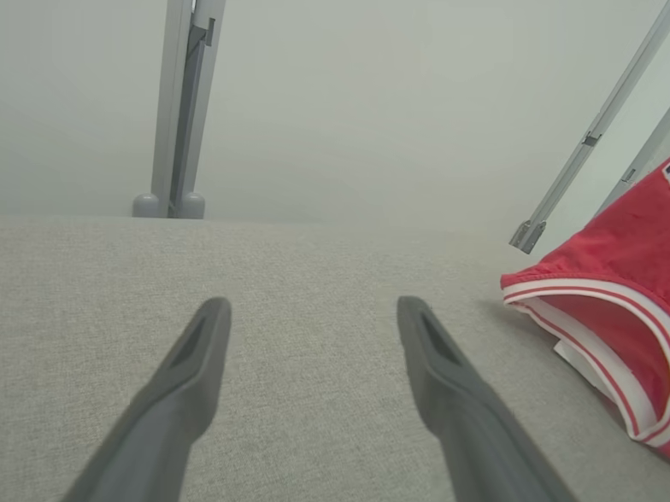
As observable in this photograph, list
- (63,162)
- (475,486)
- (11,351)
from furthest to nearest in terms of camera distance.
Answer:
(63,162) → (11,351) → (475,486)

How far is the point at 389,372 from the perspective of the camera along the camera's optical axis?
0.275 metres

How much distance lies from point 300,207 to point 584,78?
73.0cm

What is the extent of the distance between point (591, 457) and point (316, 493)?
209 millimetres

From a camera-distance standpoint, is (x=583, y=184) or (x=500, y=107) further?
(x=583, y=184)

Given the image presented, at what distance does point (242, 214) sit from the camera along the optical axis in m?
0.764

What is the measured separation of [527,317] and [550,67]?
73.0 centimetres

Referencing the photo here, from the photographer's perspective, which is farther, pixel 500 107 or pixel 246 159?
pixel 500 107

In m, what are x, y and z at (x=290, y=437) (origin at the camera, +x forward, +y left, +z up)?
(0.209, 0.023, -0.097)

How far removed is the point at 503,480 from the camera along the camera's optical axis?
59 millimetres

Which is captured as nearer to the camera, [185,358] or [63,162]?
[185,358]

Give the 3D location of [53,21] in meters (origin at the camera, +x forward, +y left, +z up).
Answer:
(0.484, 0.329, 0.269)

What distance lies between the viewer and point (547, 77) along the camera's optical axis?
934 millimetres

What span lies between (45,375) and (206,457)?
8.9 centimetres

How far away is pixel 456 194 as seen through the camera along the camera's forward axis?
101.1 cm

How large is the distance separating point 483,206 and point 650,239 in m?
0.784

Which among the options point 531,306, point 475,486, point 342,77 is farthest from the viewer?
point 342,77

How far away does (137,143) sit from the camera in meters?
0.603

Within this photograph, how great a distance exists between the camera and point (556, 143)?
1071 mm

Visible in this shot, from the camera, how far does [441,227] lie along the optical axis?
41.62 inches

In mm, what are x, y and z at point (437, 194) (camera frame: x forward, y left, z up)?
(980, -235, 129)

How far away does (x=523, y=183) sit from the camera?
3.638 feet

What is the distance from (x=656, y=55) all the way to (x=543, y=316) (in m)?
1.005
